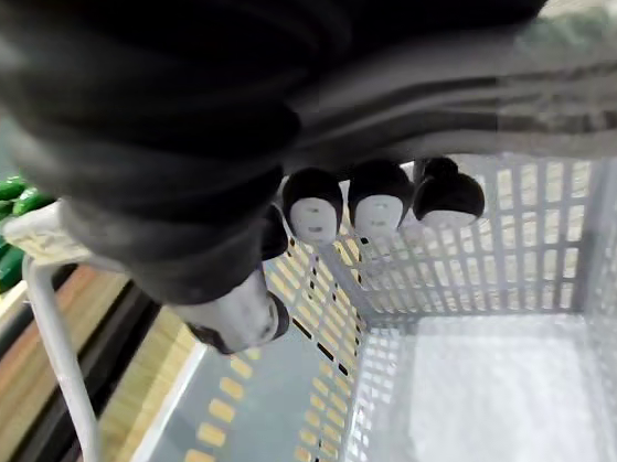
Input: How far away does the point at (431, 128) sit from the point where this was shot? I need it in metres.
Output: 0.076 metres or so.
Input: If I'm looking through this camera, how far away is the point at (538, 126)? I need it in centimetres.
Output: It's 6.8 centimetres away.
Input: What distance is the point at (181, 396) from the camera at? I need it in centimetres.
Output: The depth is 16.9 centimetres.
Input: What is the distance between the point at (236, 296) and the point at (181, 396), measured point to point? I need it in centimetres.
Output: That's roughly 12.9 centimetres.
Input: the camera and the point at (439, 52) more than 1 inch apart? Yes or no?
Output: Yes.
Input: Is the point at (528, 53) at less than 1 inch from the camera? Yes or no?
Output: No.
